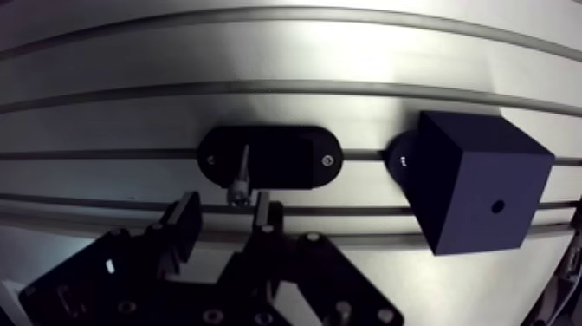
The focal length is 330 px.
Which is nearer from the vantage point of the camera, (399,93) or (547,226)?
(399,93)

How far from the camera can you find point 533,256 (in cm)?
27.2

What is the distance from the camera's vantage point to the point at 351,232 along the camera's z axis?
273mm

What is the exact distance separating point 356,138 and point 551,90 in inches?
6.99

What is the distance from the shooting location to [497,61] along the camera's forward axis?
0.656ft

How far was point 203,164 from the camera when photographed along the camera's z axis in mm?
234

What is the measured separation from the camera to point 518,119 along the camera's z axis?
0.220 meters

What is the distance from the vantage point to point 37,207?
0.277 meters

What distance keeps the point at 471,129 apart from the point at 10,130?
390mm

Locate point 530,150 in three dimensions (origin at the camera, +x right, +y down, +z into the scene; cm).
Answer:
(15.1, -1.3, 16.5)

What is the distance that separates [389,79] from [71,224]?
315 mm

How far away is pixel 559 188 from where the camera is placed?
9.74 inches

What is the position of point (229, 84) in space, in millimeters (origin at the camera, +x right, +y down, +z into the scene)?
(-40, -61, 223)

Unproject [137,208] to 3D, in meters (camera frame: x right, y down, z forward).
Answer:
(-0.133, 0.032, 0.271)

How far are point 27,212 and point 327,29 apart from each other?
0.351 metres

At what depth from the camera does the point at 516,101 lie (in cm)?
21.7

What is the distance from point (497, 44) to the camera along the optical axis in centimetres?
19.4

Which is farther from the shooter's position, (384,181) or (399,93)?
(384,181)

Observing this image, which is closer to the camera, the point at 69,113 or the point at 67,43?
the point at 67,43

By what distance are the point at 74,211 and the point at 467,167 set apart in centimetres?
33.0

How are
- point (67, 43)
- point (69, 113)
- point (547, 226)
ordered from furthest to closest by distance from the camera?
point (547, 226) → point (69, 113) → point (67, 43)

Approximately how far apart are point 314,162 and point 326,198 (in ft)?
0.135

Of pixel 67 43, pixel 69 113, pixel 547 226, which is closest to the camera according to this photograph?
pixel 67 43
